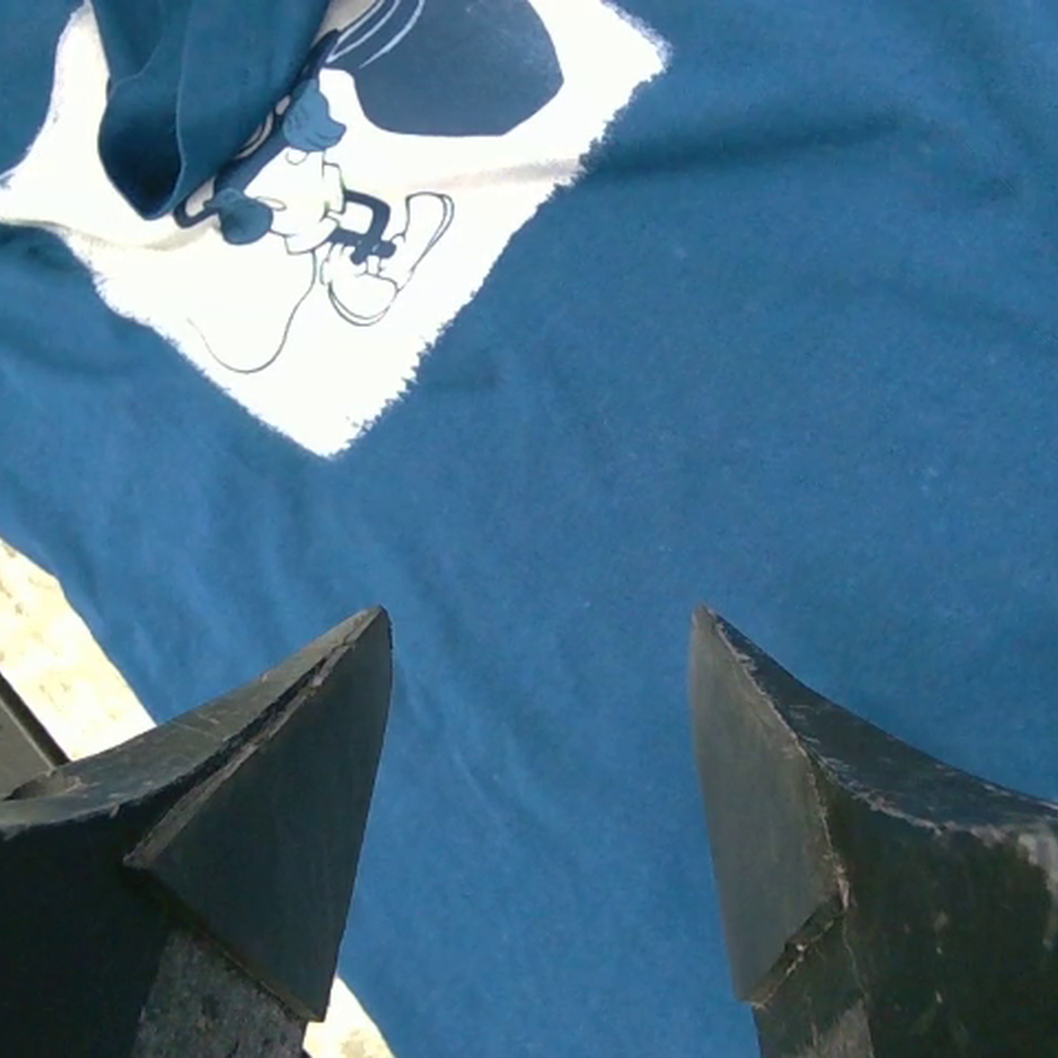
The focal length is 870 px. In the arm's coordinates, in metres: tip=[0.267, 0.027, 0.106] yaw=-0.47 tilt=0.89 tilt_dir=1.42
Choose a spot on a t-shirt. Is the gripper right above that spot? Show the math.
T-shirt: pixel (527, 325)
Spot straight below the gripper: (674, 577)
Gap right in the picture: about -0.042 m
Gap up in the picture: about 0.070 m
Picture right, in the arm's axes = (cos(yaw), sin(yaw)) = (cos(-0.47), sin(-0.47)) = (0.892, -0.453)
Picture up, in the arm's axes = (-sin(yaw), cos(yaw)) = (0.453, 0.892)
Move = gap right * picture right + gap up * picture up = -0.042 * (0.892, -0.453) + 0.070 * (0.453, 0.892) = (-0.006, 0.081) m
Target = tip + move = (0.267, 0.027) + (-0.006, 0.081) = (0.261, 0.108) m
Length of the move = sqrt((-0.006)^2 + 0.081^2) = 0.081 m
Lined up (within 0.02 m)? 0.081 >= 0.02, so no
